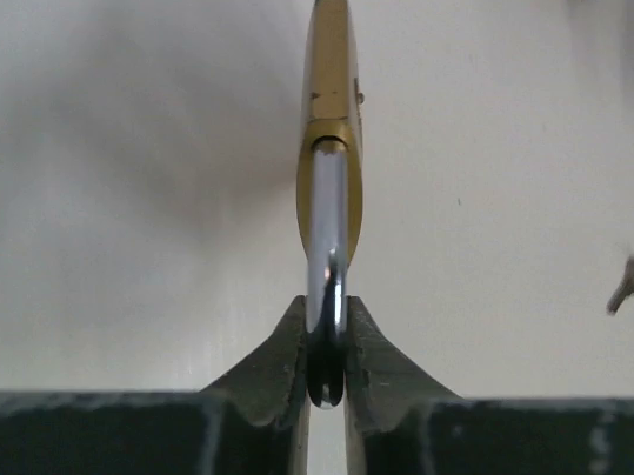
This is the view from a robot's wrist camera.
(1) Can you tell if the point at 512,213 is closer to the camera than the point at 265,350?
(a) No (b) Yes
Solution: (a) No
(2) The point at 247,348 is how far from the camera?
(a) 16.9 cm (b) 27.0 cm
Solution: (a) 16.9 cm
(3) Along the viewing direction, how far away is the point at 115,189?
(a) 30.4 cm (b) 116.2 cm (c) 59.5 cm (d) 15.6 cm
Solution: (d) 15.6 cm
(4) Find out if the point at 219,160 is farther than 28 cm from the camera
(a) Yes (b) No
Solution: (b) No
